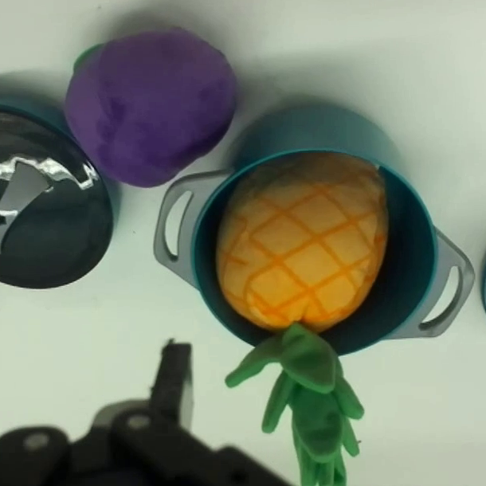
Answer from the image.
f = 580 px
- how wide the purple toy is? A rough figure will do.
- 8 cm
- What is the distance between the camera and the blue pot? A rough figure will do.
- 27 cm
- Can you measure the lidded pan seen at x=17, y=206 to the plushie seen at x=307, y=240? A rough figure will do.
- 16 cm
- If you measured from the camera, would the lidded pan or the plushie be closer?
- The plushie
